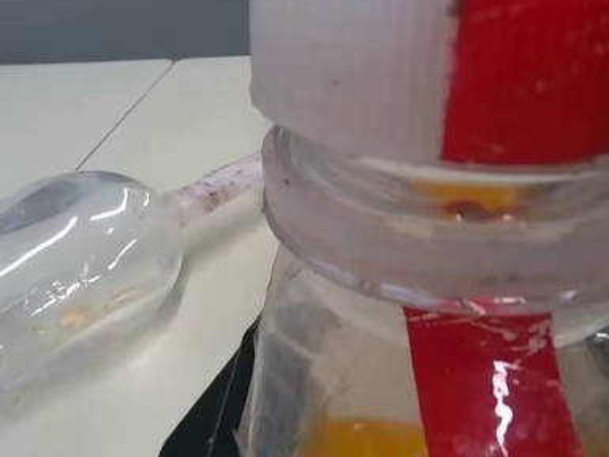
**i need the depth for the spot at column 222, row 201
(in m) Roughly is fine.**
0.30 m.

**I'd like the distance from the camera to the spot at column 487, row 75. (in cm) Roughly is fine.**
About 6 cm from the camera.

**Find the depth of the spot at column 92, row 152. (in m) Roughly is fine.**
It's 0.44 m away.

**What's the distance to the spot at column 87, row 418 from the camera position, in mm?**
234 mm.

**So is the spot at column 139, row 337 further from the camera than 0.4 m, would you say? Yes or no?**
no

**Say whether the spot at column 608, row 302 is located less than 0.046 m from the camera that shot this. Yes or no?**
no

